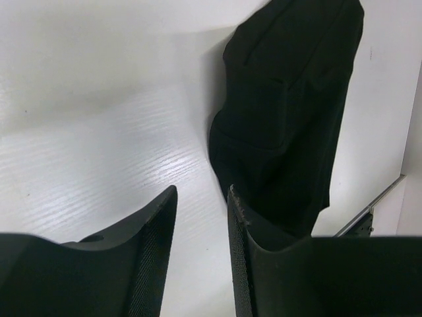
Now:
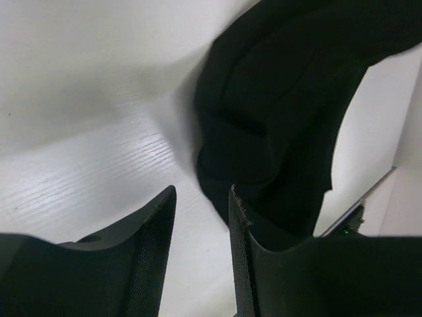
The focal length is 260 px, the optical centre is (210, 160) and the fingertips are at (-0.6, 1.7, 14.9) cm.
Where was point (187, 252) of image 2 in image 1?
[187, 249]
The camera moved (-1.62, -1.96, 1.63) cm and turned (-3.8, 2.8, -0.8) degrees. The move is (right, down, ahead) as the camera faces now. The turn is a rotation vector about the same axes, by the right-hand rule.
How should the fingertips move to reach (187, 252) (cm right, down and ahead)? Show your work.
Match in image 1: (187, 249)
Lens distortion: small
With the camera's turn undone = (187, 249) rotated by (3.8, -2.8, 0.8) degrees = (174, 230)
Parallax in y = 230 − 252 = -22 px
Pixels from centre = 230 − 160 = 70 px
Depth = (focal length × move down − pixels from centre × move ahead) / parallax = (260 × (-1.96) − 70 × 1.63) / (-22) = (-509.6 − 114.1) / (-22) = -623.7 / (-22) = 28.4 cm
Right of the camera = (x − centre x) × depth / focal length = (187 − 210) × 28.4 / 260 = -2.5 cm
Down from the camera = (y − centre y) × depth / focal length = (252 − 160) × 28.4 / 260 = 10.0 cm
Offset = (right, down, depth) − fingertips = (-2.5, 10.0, 28.4) − (-0.6, 1.7, 14.9) = (-1.9, 8.3, 13.5) cm
Between the fingers? no
